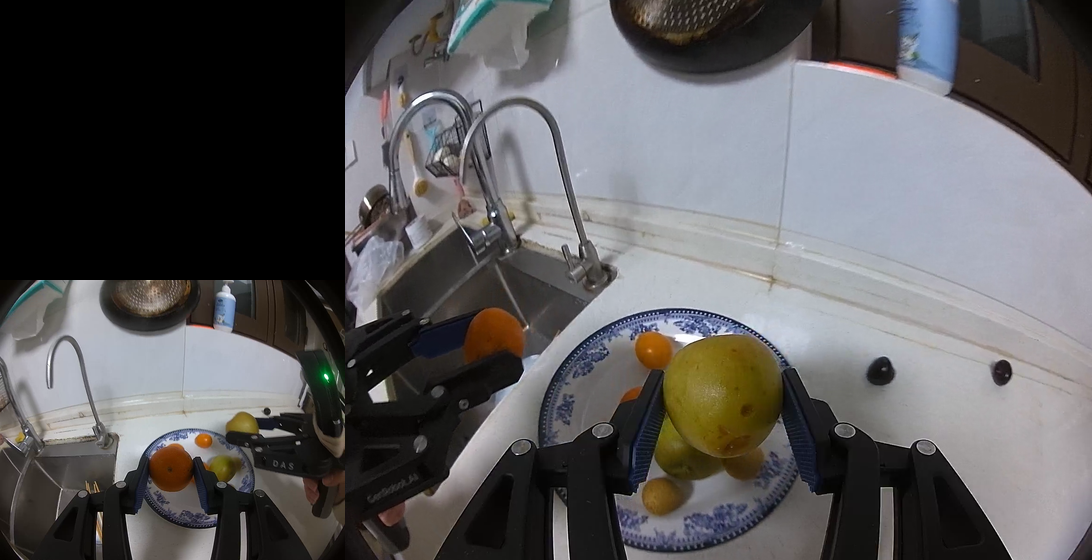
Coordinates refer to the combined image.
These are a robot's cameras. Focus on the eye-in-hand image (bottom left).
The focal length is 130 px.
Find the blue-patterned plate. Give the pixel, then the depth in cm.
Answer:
[179, 515], 16.1 cm

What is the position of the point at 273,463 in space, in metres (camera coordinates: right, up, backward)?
(0.088, -0.032, -0.085)

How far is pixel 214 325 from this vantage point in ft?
0.941

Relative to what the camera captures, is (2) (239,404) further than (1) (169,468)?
Yes

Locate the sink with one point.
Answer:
(54,474)

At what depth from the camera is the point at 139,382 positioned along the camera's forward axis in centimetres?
32.5

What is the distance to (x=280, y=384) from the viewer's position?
0.410 meters

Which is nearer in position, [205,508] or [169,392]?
[205,508]

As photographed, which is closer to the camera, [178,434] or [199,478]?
[199,478]

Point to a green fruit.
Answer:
(222,469)

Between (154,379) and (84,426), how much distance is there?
9.73 inches

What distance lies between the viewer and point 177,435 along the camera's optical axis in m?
0.297

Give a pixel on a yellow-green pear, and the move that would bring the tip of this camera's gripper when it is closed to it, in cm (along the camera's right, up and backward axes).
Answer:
[243,422], offset (9.2, 3.9, -2.2)

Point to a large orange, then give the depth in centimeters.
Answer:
(171,469), 9.9 centimeters

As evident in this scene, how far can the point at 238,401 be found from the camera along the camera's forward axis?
40.6 centimetres

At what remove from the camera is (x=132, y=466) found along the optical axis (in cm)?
24.2

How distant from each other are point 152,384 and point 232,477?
290 mm

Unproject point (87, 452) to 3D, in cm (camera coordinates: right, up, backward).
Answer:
(-20.9, -6.6, -28.0)

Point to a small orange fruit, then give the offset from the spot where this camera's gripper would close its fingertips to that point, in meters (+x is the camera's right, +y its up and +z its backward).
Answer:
(204, 440), offset (0.068, 0.004, -0.136)

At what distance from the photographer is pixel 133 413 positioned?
14.23 inches

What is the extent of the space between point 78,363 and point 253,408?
0.588 metres

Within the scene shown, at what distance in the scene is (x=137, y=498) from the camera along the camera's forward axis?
70 mm

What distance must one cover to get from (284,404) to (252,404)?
0.822 ft
